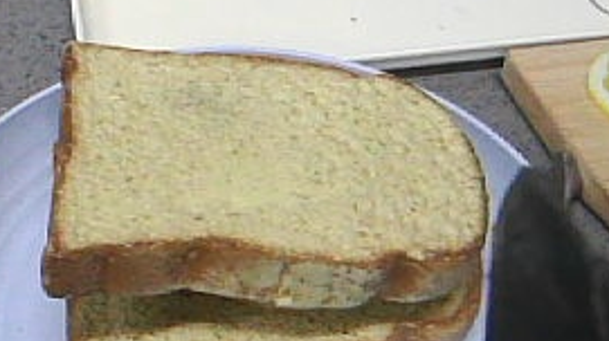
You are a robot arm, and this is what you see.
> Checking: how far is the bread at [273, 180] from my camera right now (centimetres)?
34.7
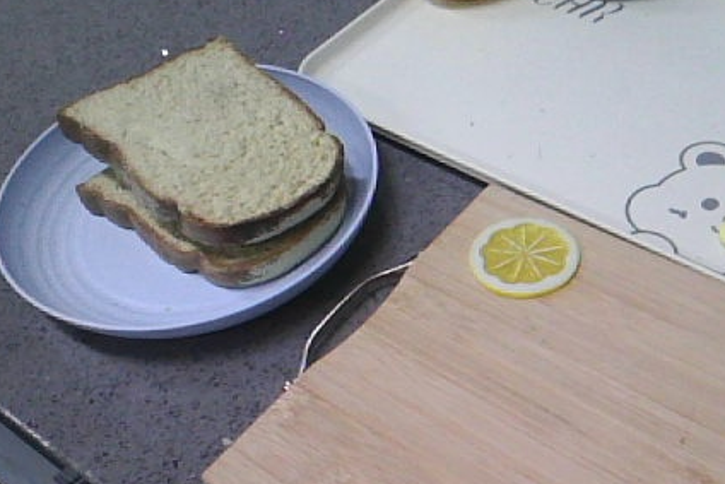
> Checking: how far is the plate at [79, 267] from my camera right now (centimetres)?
49.8
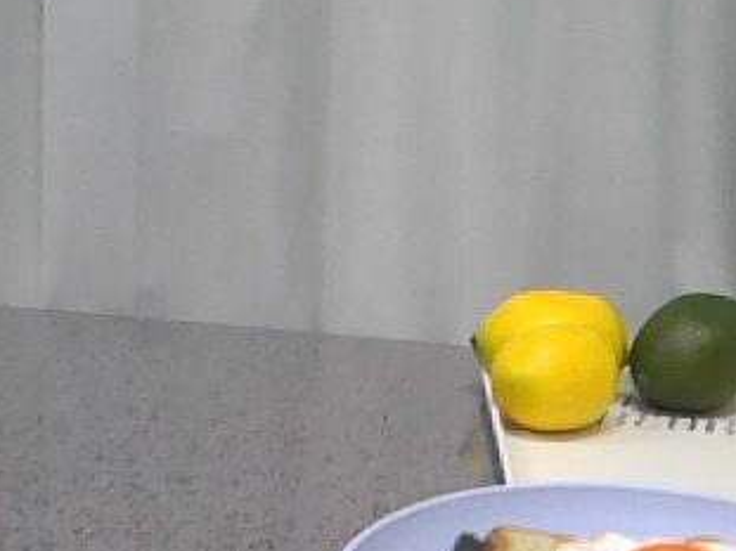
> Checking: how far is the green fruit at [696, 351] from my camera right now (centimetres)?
63.8
